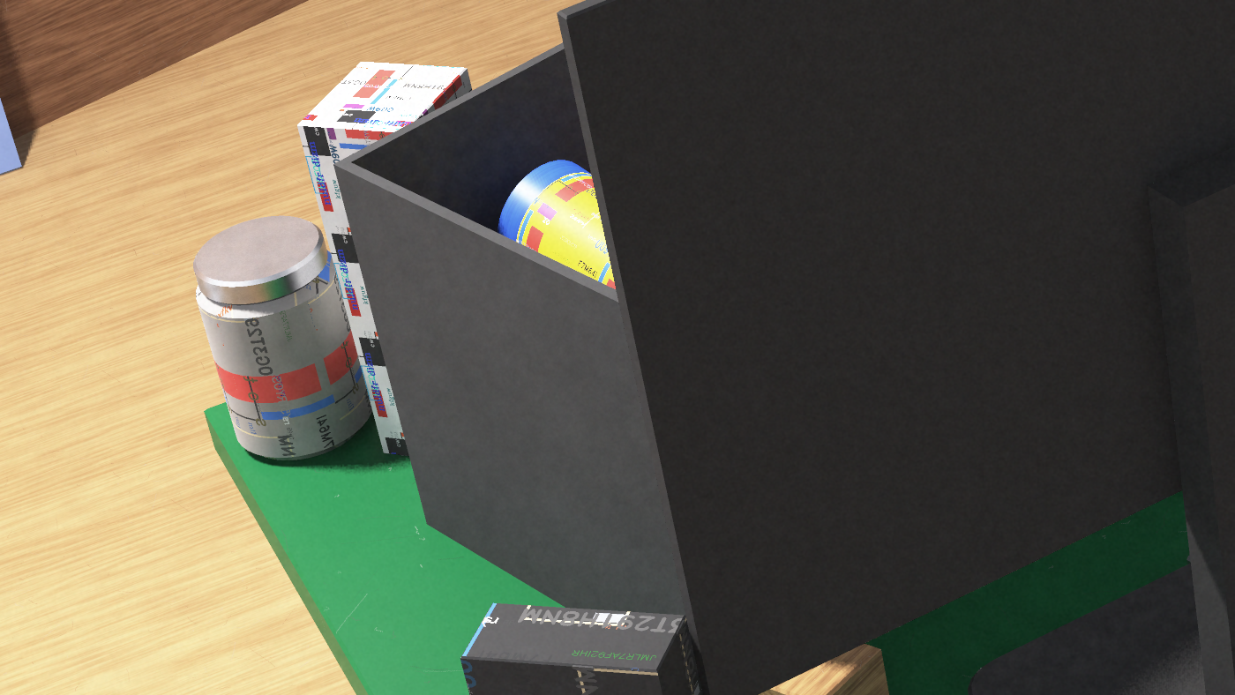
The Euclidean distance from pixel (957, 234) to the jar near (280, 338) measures 2 ft.
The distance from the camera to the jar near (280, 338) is 6 ft.
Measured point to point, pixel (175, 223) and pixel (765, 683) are 8 ft apart.
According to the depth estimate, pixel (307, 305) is 6 ft from the camera.
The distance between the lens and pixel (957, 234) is 4 ft.
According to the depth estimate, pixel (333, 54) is 14 ft from the camera.
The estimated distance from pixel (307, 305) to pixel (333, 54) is 8 ft.
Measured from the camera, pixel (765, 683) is 5 ft away.
